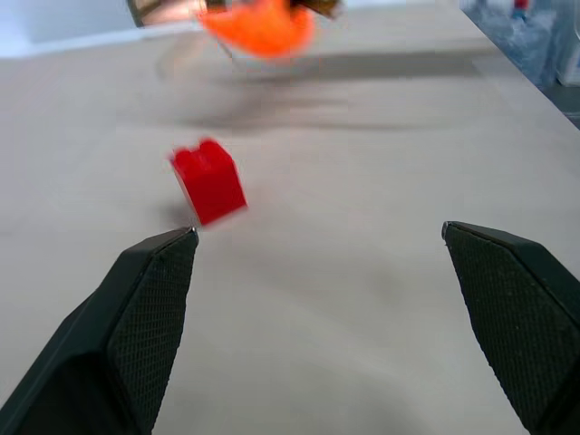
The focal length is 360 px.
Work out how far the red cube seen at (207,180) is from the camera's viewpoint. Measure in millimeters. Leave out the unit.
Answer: 202
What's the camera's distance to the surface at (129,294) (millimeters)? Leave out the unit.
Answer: 64
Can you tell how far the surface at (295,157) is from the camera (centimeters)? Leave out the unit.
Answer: 26.1
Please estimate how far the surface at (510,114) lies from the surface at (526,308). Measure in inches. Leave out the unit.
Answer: 9.9
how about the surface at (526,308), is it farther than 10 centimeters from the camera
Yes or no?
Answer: No.
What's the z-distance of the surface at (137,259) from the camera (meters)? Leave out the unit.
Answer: 0.073
